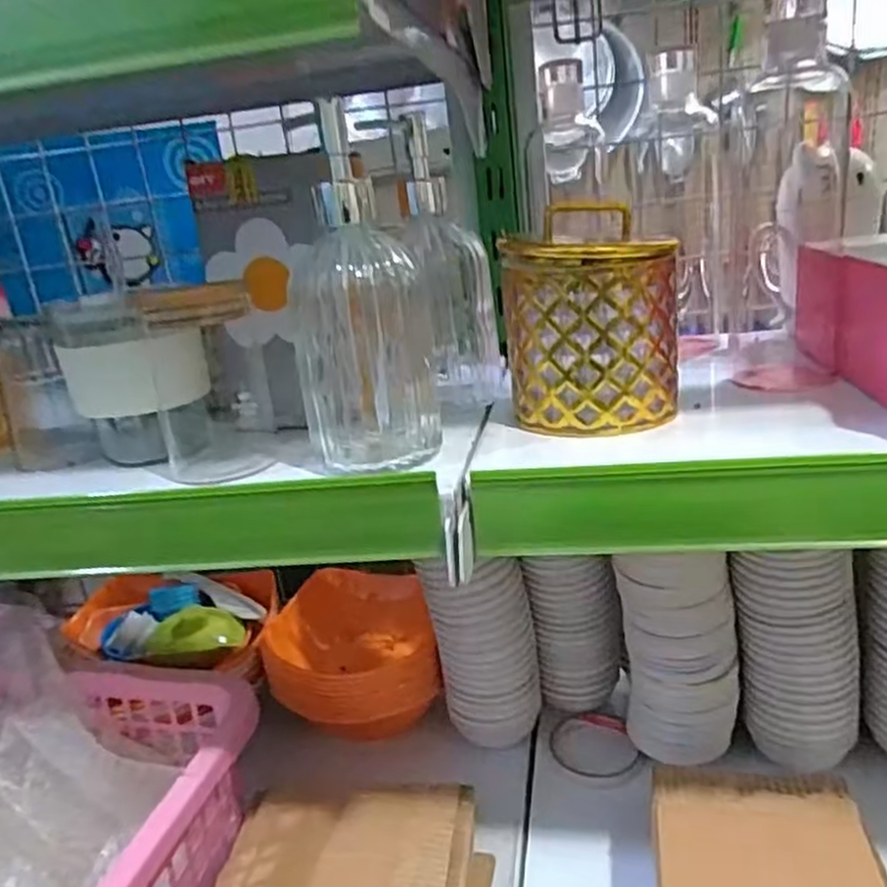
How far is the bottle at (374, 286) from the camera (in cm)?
41.1
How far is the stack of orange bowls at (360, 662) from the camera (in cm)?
75.7
